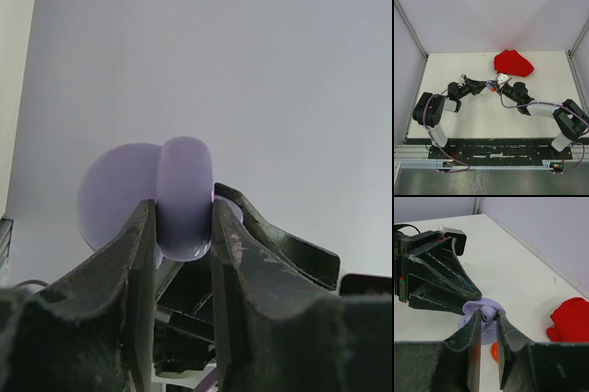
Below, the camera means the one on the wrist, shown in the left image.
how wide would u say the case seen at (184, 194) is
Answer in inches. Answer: ~0.7 inches
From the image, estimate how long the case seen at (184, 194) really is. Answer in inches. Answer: ~1.7 inches
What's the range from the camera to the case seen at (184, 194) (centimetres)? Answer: ~14.0 centimetres
